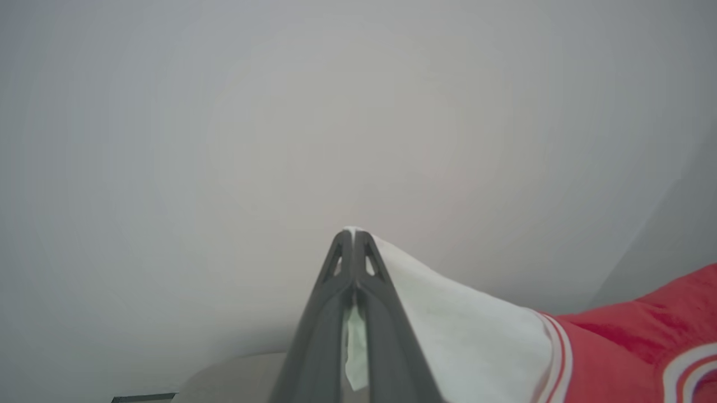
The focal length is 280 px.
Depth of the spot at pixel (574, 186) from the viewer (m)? about 0.491 m
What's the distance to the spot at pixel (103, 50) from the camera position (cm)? about 30.4 cm
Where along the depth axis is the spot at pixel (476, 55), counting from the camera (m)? about 0.371 m
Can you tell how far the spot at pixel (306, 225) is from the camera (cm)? about 46.2 cm
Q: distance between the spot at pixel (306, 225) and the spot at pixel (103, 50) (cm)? about 34.2 cm
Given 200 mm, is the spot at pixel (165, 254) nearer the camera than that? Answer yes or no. no
